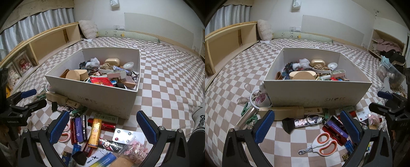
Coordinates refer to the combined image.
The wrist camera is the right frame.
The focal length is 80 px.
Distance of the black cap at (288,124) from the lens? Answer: approx. 17.0 cm
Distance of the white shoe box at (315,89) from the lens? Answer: approx. 17.6 cm
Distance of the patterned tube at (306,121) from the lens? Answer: approx. 19.7 cm
